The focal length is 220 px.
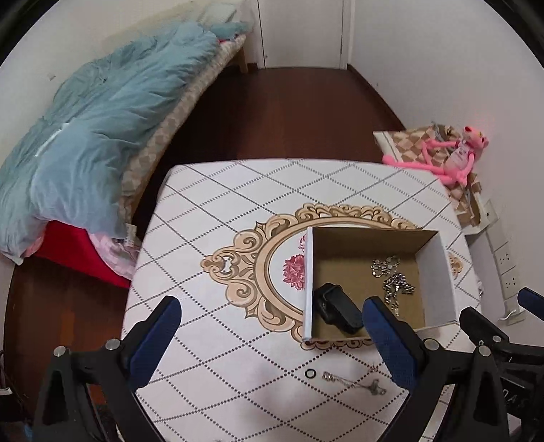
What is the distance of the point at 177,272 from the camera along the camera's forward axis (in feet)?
0.97

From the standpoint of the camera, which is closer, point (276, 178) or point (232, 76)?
point (276, 178)

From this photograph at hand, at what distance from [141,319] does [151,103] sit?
0.54 m

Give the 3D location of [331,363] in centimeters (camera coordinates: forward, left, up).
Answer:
(21.9, -7.3, -17.0)

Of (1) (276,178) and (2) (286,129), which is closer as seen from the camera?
(1) (276,178)

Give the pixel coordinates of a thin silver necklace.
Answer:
(355, 382)

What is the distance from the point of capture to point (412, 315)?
237 mm

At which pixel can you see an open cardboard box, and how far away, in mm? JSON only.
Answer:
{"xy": [445, 266], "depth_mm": 206}

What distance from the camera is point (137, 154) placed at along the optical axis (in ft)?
1.53

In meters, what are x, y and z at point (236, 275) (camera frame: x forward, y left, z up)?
(0.291, 0.049, -0.074)

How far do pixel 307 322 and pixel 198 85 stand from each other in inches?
36.84

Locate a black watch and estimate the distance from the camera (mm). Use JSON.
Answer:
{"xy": [335, 307], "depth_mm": 210}

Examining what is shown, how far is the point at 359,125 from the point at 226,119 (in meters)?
0.86

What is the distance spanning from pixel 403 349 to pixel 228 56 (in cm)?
153.7

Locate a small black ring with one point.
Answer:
(310,373)

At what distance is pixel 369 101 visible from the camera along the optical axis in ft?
4.78

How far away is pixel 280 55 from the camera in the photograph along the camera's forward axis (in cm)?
180.4

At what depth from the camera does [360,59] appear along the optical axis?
1.53 m

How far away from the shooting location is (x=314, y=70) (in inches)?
72.93

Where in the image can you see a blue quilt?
[88,132]

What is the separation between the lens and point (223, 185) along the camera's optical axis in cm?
38.5
